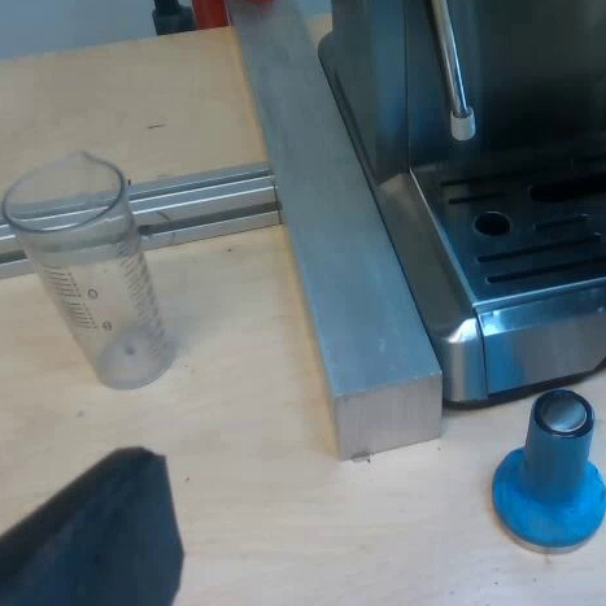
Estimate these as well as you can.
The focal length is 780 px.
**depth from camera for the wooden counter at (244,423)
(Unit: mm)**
392 mm

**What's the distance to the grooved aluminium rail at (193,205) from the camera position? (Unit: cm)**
47.9 cm

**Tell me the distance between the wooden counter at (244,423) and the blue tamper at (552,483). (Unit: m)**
0.156 m

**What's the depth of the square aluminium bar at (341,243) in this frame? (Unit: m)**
0.405 m

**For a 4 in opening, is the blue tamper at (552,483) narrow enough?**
yes

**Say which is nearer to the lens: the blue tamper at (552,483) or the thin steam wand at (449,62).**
the blue tamper

